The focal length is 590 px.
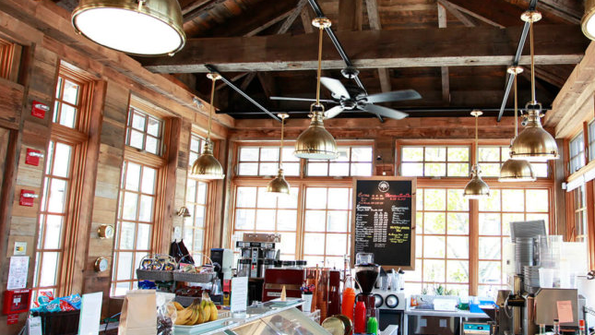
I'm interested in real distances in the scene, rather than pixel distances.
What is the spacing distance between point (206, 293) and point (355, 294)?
49.3 inches

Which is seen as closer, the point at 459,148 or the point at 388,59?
the point at 388,59

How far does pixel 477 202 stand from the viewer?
29.7 ft

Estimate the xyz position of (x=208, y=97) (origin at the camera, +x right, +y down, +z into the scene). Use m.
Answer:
(-1.30, -1.07, 8.99)

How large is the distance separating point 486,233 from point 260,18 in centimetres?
471

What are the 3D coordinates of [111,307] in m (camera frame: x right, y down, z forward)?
(-1.91, 1.44, 6.64)

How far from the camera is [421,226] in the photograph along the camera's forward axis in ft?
30.4

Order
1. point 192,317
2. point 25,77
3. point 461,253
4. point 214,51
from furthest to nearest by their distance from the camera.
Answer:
point 461,253 > point 214,51 > point 25,77 > point 192,317

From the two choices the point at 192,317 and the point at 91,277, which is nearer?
the point at 192,317

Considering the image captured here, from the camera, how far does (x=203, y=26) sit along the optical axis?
8117mm

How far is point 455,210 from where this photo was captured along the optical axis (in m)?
9.15

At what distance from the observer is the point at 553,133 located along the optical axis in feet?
28.2

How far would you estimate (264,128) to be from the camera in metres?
9.94

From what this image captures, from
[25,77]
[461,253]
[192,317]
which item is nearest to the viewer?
[192,317]

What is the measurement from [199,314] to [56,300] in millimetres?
3302

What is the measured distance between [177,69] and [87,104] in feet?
3.36

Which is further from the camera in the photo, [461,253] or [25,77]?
[461,253]

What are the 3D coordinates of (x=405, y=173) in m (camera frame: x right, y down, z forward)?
(1.75, 0.09, 9.40)

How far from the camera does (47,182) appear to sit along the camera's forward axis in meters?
6.29

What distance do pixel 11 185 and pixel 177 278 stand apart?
1701 millimetres

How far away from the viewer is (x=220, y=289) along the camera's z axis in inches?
257

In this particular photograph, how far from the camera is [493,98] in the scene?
8.91m

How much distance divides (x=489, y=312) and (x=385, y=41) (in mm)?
3552
